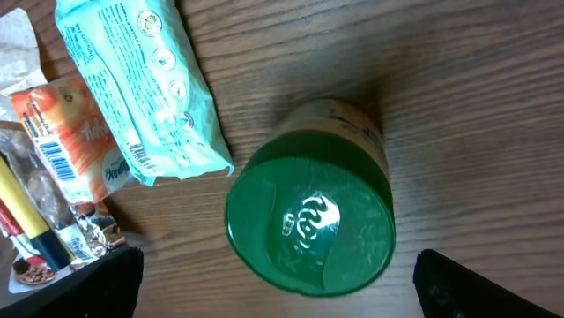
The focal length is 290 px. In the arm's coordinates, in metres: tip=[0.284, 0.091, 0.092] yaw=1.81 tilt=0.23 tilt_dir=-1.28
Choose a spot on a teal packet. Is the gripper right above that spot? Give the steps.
Teal packet: at (124, 34)
Going straight down, the gripper lands at: (288, 234)
Error right in the image ~ -0.105 m
Error up in the image ~ 0.067 m
Image right, in the arm's axes = (cos(yaw), sin(yaw)) = (cos(1.81), sin(1.81)) = (-0.237, 0.972)
Image up, in the arm's axes = (-sin(yaw), cos(yaw)) = (-0.972, -0.237)
Move = error right * image right + error up * image up = -0.105 * (-0.237, 0.972) + 0.067 * (-0.972, -0.237) = (-0.040, -0.118) m
Goal = tip + move = (0.284, 0.091) + (-0.040, -0.118) = (0.244, -0.027) m
Distance to move = sqrt((-0.040)**2 + (-0.118)**2) = 0.125 m
Lined up (within 0.02 m)? 0.125 >= 0.02, so no
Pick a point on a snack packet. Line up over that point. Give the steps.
Snack packet: at (55, 109)
Going straight down, the gripper lands at: (288, 234)
Error right in the image ~ -0.144 m
Error up in the image ~ 0.028 m
Image right, in the arm's axes = (cos(yaw), sin(yaw)) = (cos(1.81), sin(1.81)) = (-0.237, 0.972)
Image up, in the arm's axes = (-sin(yaw), cos(yaw)) = (-0.972, -0.237)
Move = error right * image right + error up * image up = -0.144 * (-0.237, 0.972) + 0.028 * (-0.972, -0.237) = (0.007, -0.147) m
Goal = tip + move = (0.284, 0.091) + (0.007, -0.147) = (0.291, -0.056) m
Distance to move = sqrt(0.007**2 + (-0.147)**2) = 0.147 m
Already lined up (within 0.02 m)? 0.147 >= 0.02, so no
